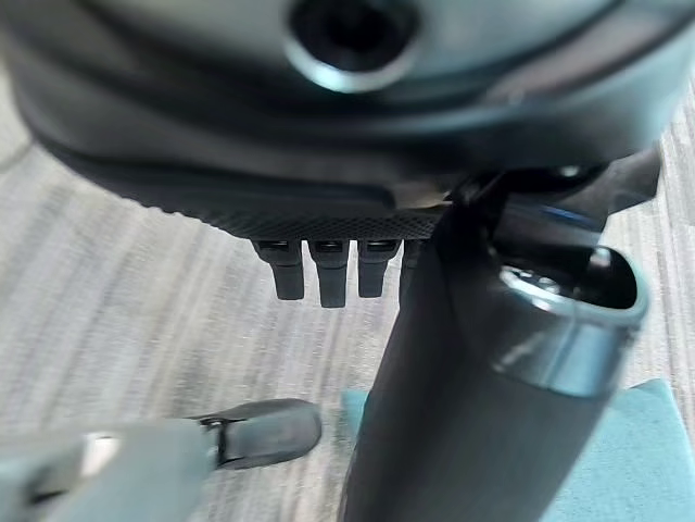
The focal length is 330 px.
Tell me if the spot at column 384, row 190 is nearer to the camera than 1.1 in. No.
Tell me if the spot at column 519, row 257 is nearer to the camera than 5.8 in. Yes.
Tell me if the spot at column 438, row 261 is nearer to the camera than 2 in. No.
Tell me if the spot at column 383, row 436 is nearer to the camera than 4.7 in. Yes.
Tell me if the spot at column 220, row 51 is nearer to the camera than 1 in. No.
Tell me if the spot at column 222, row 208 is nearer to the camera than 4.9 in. Yes.
